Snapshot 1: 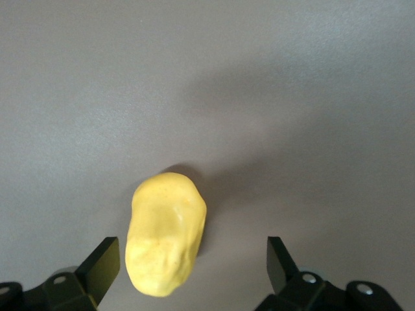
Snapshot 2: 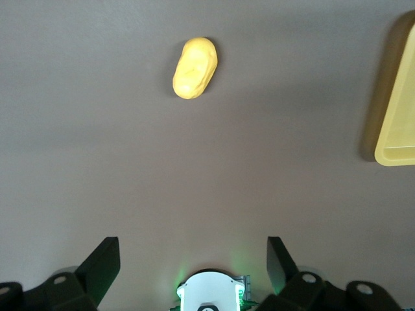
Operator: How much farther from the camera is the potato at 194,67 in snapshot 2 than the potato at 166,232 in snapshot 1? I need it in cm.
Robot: 19.5 centimeters
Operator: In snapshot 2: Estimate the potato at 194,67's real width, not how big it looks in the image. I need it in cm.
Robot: approx. 5.6 centimeters
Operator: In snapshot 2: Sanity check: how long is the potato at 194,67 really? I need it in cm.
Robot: approx. 9.3 centimeters
